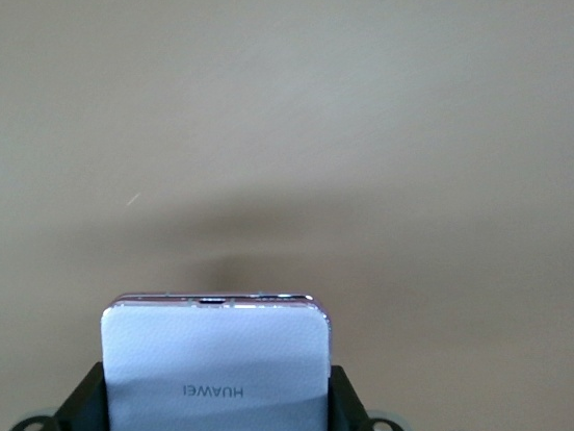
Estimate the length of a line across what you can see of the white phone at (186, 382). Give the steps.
True size ≈ 7.5 cm
Endpoints: (106, 382), (328, 382)
Size in pixels = 328 - 106 = 222 px
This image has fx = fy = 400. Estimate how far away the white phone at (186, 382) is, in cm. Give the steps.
Distance from the camera = focal length · true size / size in pixels = 400 · 7.5 / 222 = 13.5 cm
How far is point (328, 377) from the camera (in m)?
0.135
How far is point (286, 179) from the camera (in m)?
0.263
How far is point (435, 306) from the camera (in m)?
0.274
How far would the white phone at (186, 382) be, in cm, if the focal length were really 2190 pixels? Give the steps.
Distance from the camera = focal length · true size / size in pixels = 2190 · 7.5 / 222 = 74.0 cm
